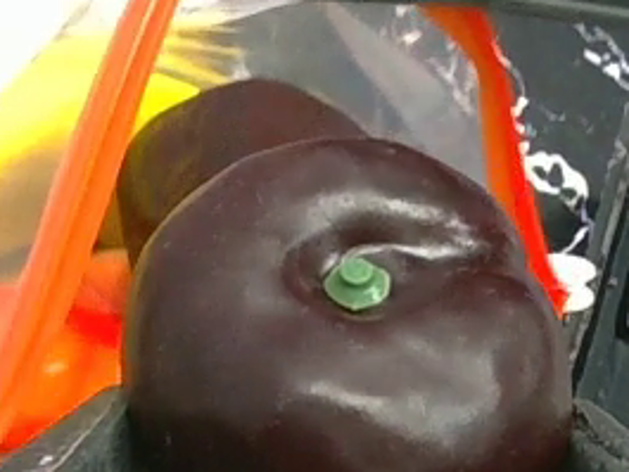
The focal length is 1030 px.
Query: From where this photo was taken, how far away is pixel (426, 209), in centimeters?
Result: 12.9 cm.
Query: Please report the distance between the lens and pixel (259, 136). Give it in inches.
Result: 6.5 in.
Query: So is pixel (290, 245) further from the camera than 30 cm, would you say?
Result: No.
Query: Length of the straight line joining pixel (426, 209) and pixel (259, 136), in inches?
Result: 1.8 in.
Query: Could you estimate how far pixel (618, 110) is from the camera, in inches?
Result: 22.7 in.
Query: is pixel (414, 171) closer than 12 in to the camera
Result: Yes.
